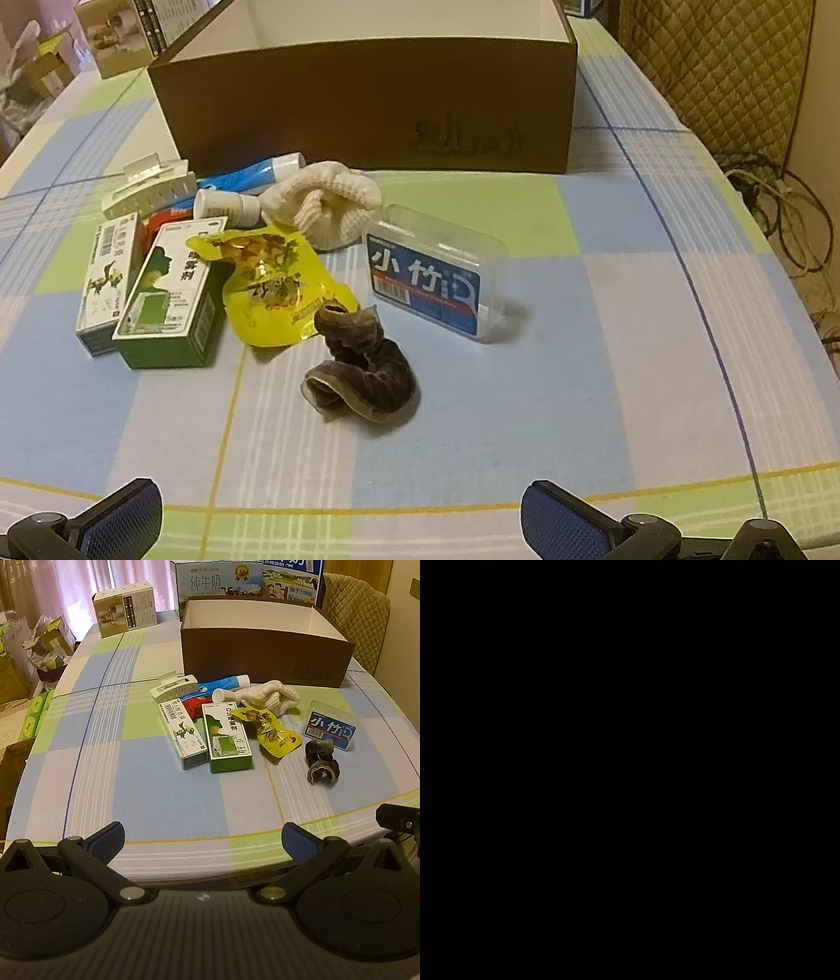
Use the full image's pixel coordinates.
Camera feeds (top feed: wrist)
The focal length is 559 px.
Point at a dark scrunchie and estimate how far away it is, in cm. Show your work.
Pixel: (360, 370)
Edge pixels: (354, 414), (375, 309)
Span in pixels = √((375 - 354)² + (414 - 309)²) = 107 px
Physical span ≈ 5.4 cm
Depth = focal length × physical span / span in pixels = 559 × 5.4 / 107 = 28.2 cm
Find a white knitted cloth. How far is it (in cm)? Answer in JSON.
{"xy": [324, 202], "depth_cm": 37.7}
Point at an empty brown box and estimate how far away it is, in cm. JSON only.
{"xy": [365, 112], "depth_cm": 40.5}
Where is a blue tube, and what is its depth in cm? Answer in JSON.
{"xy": [242, 176], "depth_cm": 45.5}
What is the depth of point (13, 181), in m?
0.58
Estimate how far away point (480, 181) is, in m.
0.42
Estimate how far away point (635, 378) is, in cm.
28.9
